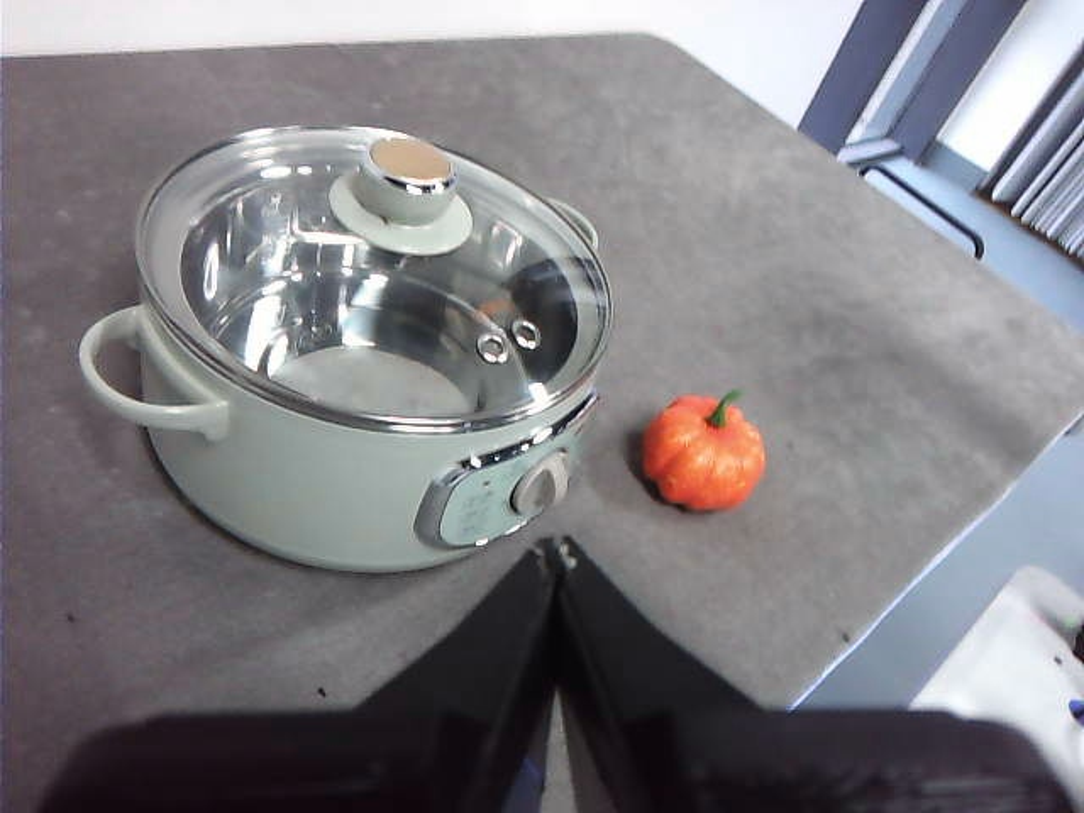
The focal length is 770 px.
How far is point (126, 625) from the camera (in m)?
0.38
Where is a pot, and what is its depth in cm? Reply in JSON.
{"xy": [366, 329], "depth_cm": 51.9}
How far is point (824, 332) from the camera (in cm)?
72.5
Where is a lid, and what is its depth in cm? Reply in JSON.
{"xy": [276, 278], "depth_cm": 45.0}
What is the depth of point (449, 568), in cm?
44.7
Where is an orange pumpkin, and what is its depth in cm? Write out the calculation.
Pixel: (705, 458)
Edge pixels: (643, 458), (763, 446)
Span in the image = sqrt((763 - 643)**2 + (458 - 446)**2) = 121 px
True span ~ 8.3 cm
Distance from the camera = focal length * true span / span in the image = 770 * 8.3 / 121 = 52.8 cm
